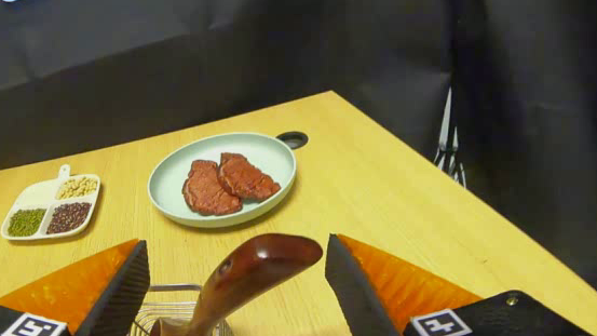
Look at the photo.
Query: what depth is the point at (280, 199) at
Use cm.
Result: 39.0 cm
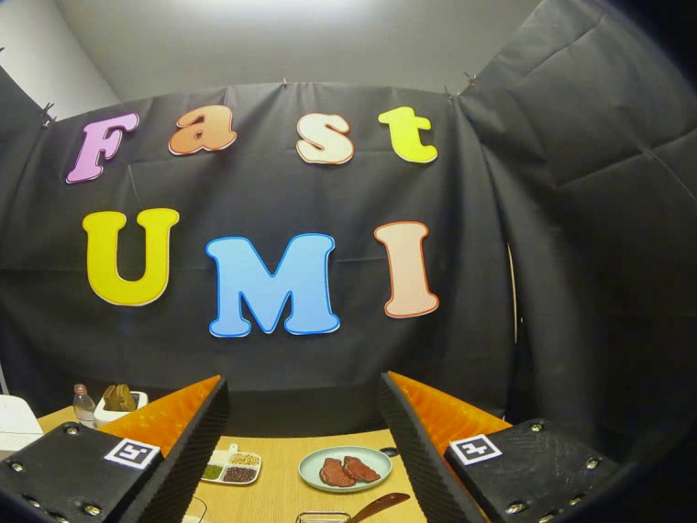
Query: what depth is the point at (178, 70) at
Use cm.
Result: 160.3 cm
